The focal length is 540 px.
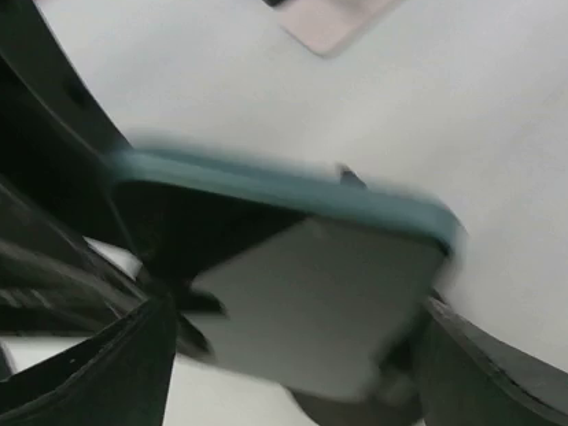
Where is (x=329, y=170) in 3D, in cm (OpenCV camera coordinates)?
(3.4, -3.1, 39.8)

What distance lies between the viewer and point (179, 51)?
1.614 ft

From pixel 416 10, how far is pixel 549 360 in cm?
29.0

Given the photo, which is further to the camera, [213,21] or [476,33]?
[213,21]

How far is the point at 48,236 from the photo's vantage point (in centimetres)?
15.4

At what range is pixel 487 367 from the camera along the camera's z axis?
9.1 centimetres

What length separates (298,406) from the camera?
1.084ft

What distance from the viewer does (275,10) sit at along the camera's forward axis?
1.580 ft

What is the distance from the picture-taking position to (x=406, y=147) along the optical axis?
390 millimetres

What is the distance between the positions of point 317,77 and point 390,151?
0.308 feet

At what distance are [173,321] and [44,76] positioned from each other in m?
0.08

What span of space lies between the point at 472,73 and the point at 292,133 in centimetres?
14.2

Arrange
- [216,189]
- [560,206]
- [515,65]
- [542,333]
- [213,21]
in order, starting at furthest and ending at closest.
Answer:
1. [213,21]
2. [515,65]
3. [560,206]
4. [542,333]
5. [216,189]

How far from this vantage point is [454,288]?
337mm

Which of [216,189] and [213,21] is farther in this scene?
[213,21]

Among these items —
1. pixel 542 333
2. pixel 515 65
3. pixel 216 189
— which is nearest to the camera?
pixel 216 189

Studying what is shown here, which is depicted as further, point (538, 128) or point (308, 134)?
point (308, 134)

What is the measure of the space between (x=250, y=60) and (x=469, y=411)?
408 millimetres

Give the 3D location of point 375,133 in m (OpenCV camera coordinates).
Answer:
(0.068, -0.059, 0.402)

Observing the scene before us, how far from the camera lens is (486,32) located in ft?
1.36

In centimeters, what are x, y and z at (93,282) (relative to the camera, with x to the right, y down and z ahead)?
(-5.5, 2.0, 15.4)

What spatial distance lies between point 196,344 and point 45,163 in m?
0.07

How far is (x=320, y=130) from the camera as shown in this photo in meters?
0.41
